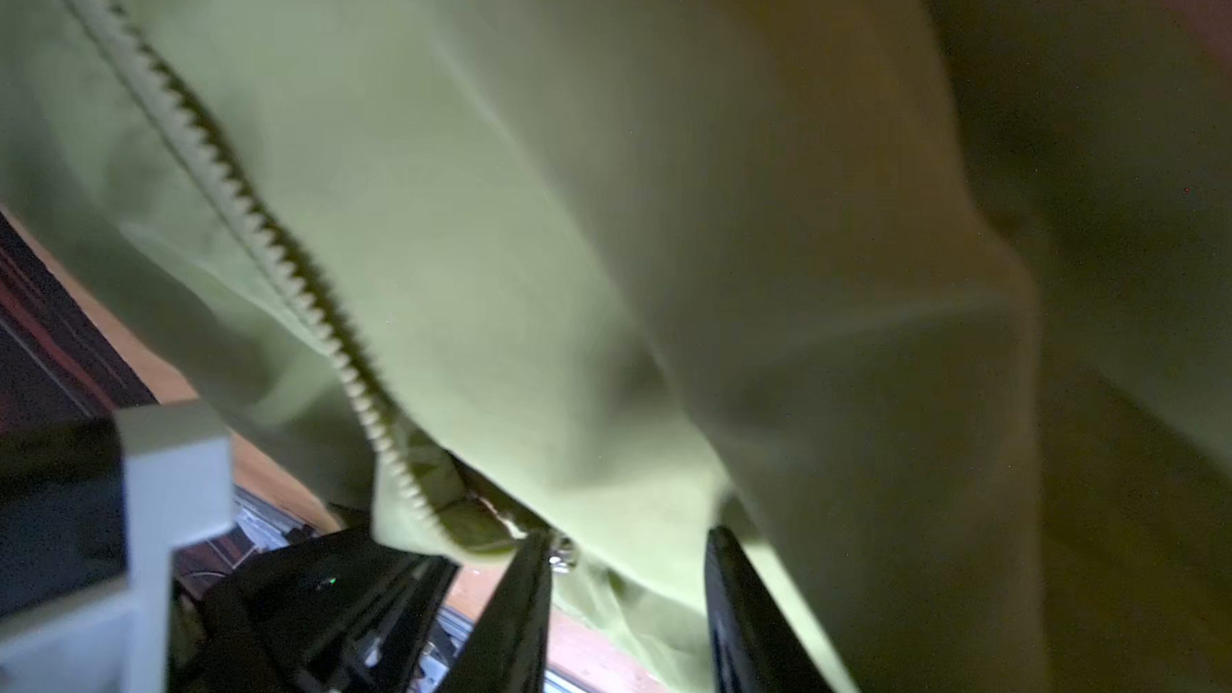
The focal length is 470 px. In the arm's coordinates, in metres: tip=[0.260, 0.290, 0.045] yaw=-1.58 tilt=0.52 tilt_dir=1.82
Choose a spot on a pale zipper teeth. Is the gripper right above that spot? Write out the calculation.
Pale zipper teeth: at (161, 107)
Going straight down, the gripper lands at: (617, 555)
Gap right in the picture ≈ -0.082 m
Gap up in the picture ≈ 0.074 m
Picture right, in the arm's axes = (cos(yaw), sin(yaw)) = (cos(-1.58), sin(-1.58)) = (-0.009, -1.000)
Picture up, in the arm's axes = (-sin(yaw), cos(yaw)) = (1.000, -0.009)
Move = gap right * picture right + gap up * picture up = -0.082 * (-0.009, -1.000) + 0.074 * (1.000, -0.009) = (0.075, 0.081) m
Goal = tip + move = (0.260, 0.290) + (0.075, 0.081) = (0.335, 0.371) m
Length of the move = sqrt(0.075^2 + 0.081^2) = 0.110 m
Lined up (within 0.02 m)? 0.110 >= 0.02, so no
